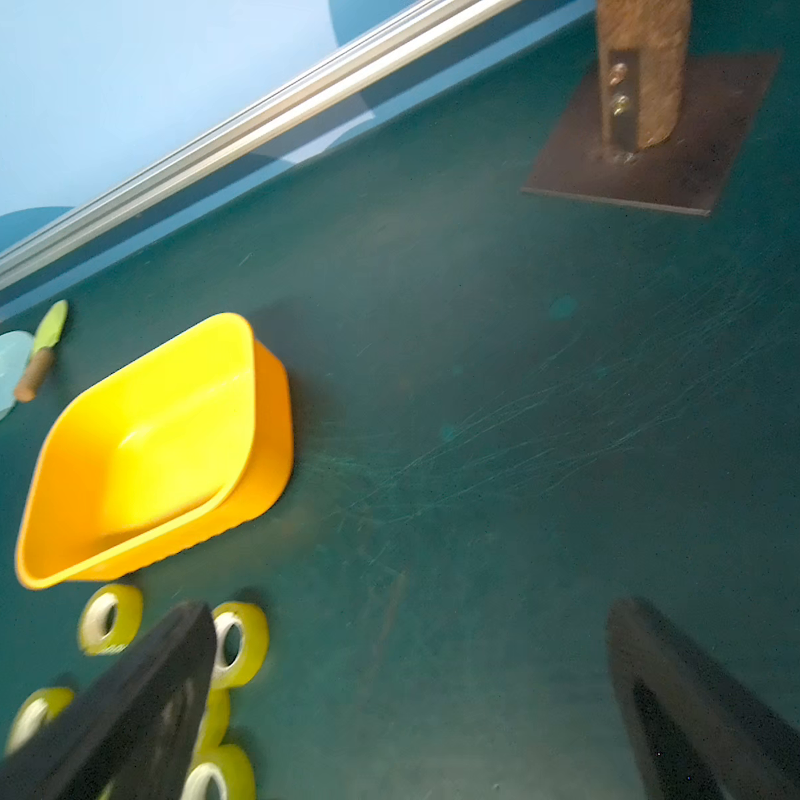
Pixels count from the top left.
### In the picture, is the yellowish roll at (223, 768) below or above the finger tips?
Below.

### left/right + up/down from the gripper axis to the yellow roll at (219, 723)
Left by 12.0 centimetres, down by 23.4 centimetres.

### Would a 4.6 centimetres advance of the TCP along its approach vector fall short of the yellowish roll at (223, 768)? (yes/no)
Yes.

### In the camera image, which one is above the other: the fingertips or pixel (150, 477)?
Pixel (150, 477).

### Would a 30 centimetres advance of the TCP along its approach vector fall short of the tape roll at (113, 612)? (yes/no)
No.

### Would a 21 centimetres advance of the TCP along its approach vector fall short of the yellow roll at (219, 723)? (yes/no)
No.

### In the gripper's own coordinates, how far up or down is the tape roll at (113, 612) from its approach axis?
Down by 24.6 centimetres.

